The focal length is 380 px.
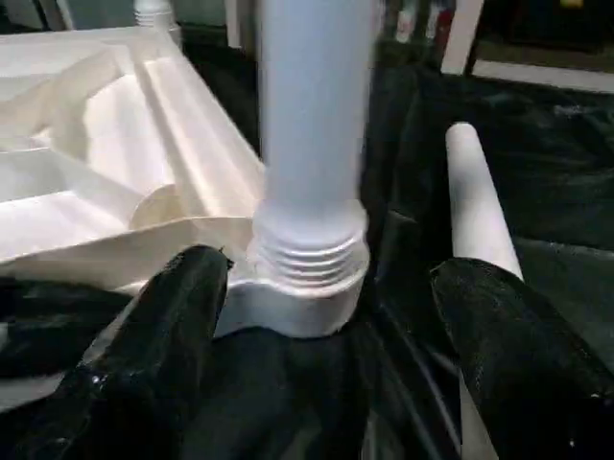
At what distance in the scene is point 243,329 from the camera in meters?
0.224

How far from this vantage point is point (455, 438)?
0.576ft

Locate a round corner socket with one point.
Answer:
[307,292]

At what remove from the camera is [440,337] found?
21.9 cm

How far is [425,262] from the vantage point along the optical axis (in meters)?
0.268

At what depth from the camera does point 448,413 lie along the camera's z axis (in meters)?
0.185
